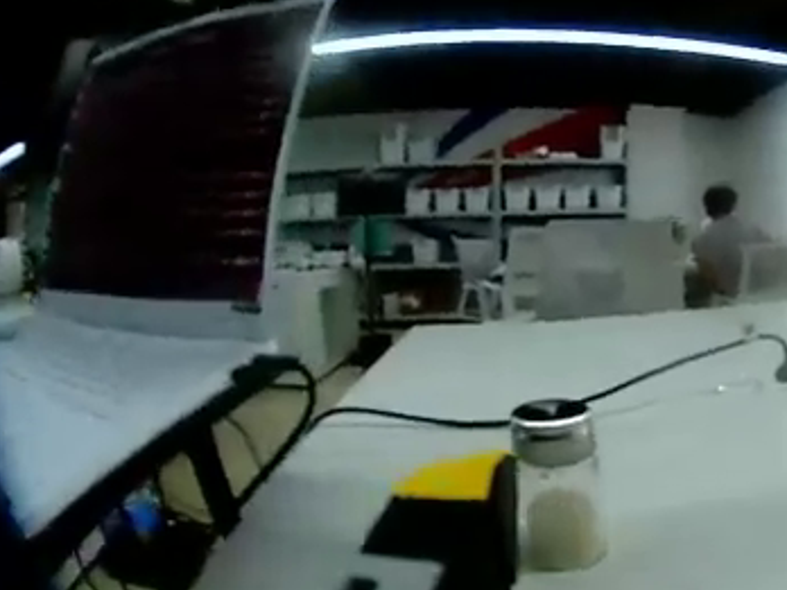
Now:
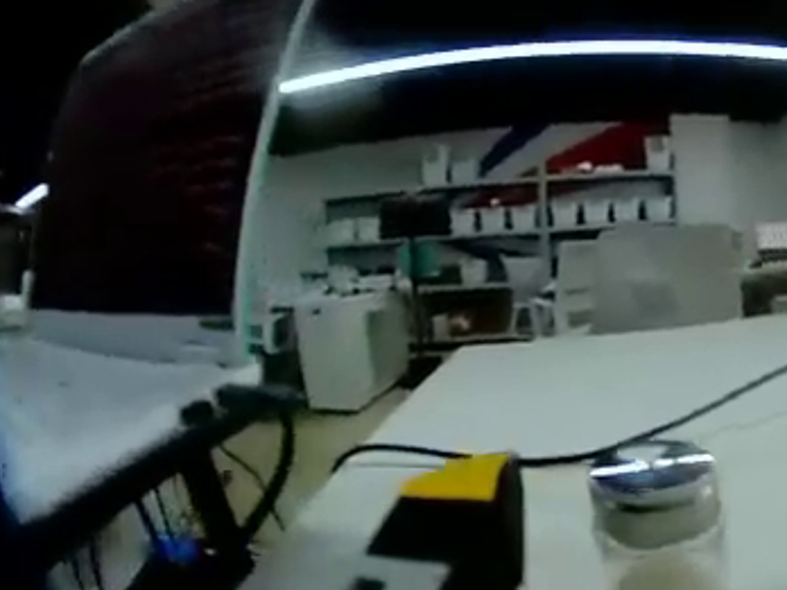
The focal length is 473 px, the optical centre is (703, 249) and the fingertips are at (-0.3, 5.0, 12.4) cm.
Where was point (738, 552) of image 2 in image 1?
[624, 496]
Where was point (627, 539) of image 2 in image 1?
[533, 460]
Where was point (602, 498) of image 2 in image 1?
[526, 433]
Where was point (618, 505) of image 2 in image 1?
[528, 436]
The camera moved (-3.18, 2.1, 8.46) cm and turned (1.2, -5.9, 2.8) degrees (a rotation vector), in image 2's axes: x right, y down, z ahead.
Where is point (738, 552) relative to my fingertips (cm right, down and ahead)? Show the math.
Match in image 1: (624, 496)
Lens distortion: too large to triangulate
Estimated depth ≈ 21.4 cm
Right of the camera ≈ 1.8 cm
Down from the camera ≈ 16.2 cm
From the fingertips = (right, down, depth) - fingertips = (1.8, 16.2, 21.4) - (-0.3, 5.0, 12.4) = (2.1, 11.2, 9.0) cm
Between the fingers? no
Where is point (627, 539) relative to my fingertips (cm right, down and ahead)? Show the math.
Match in image 1: (533, 460)
Lens distortion: significant, but it mostly cancels in the depth
Without the rotation = (533, 460) rotated by (-1.2, 5.9, -2.8) degrees = (595, 472)
Shift in y = 472 - 539 = -67 px
Pixels from centre = 472 - 249 = 223 px
Depth = (focal length × move down - pixels from centre × move ahead) / shift = (473 × 2.1 - 223 × 8.46) / (-67) = (993.3 - 1886.58) / (-67) = -893.28 / (-67) = 13.3 cm
Right of the camera ≈ -2.5 cm
Down from the camera ≈ 9.5 cm
From the fingertips = (right, down, depth) - fingertips = (-2.5, 9.5, 13.3) - (-0.3, 5.0, 12.4) = (-2.2, 4.5, 0.9) cm
Between the fingers? no
